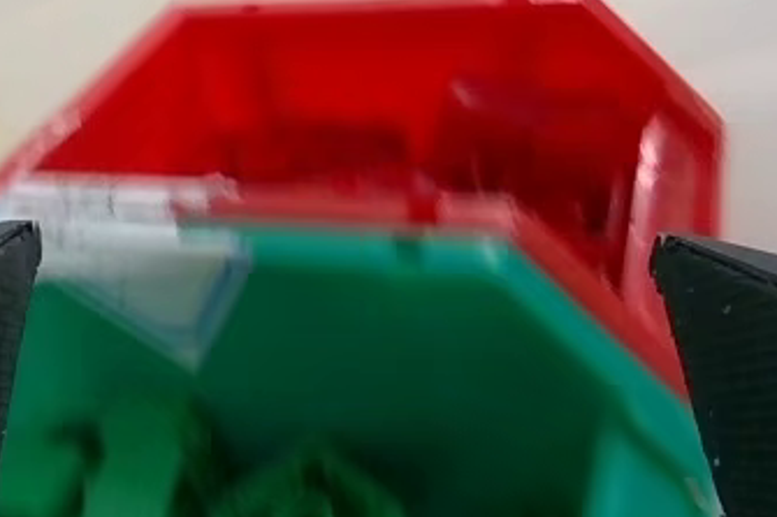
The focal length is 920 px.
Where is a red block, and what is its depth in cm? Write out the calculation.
Location: (513, 112)
Opposite edges: (126, 53), (717, 211)
Size in the image = sqrt((717 - 126)^2 + (211 - 53)^2) = 612 px
Real size ≈ 18.8 cm
Depth = focal length * real size / size in the image = 920 * 18.8 / 612 = 28.3 cm
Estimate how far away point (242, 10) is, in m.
0.315
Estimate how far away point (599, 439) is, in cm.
17.6
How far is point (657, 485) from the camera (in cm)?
16.8
